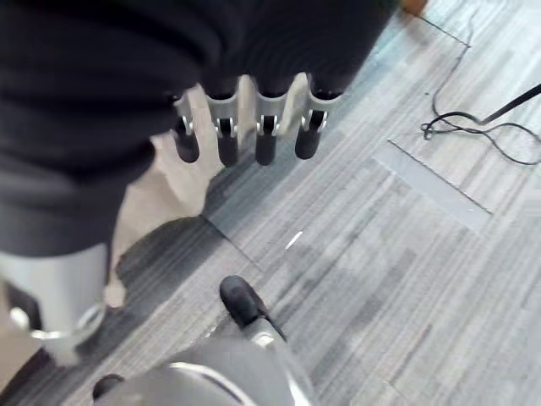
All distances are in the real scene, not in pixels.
Give an estimate of the distance between point (165,18) and point (86,178).
Answer:
approximately 3.7 cm
Does the camera see point (165,18) from a shorter distance than point (505,70)? Answer yes or no.
Answer:
yes
Estimate the extra distance from the camera to point (521,134) compared with point (86,178).
Answer:
approximately 71.1 cm
Point (367,178) is less than 50 cm from camera, true? Answer yes or no.
Answer:
no
